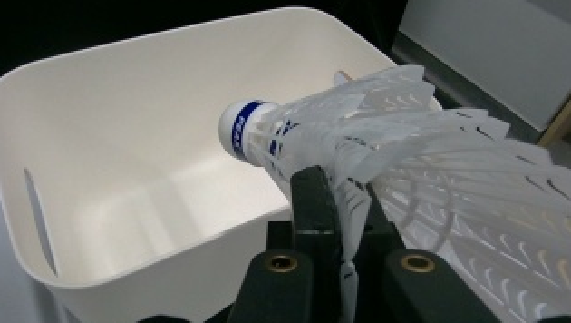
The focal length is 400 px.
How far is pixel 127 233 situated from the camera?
33.9 cm

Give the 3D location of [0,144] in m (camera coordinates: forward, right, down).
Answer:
(0.225, -0.161, -0.010)

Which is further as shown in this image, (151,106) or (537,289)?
(151,106)

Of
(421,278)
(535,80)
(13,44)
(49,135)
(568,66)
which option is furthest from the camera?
(535,80)

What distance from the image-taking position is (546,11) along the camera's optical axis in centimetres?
119.9

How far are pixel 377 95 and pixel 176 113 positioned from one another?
0.729ft

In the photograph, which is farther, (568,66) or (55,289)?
(568,66)

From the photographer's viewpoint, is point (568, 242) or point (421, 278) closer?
point (421, 278)

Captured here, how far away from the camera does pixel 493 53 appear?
1389 millimetres

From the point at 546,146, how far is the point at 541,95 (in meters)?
0.199

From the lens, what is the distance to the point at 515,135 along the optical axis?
1.442 m

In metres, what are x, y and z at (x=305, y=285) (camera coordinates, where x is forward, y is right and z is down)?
(0.065, 0.003, 0.021)

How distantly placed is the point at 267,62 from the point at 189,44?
0.078m

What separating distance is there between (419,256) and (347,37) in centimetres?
28.2

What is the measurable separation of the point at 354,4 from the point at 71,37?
928 millimetres

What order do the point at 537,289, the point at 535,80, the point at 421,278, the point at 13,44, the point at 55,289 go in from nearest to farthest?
the point at 421,278
the point at 537,289
the point at 55,289
the point at 13,44
the point at 535,80

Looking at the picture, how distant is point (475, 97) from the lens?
150.7 cm

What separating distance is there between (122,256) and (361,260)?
292 millimetres

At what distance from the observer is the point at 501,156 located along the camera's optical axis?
0.125 m

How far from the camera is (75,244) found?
0.994 feet

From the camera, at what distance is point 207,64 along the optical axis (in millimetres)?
337

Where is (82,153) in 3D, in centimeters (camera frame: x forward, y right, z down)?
(31.9, -16.3, -0.6)

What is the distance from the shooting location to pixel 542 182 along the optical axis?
11.6cm
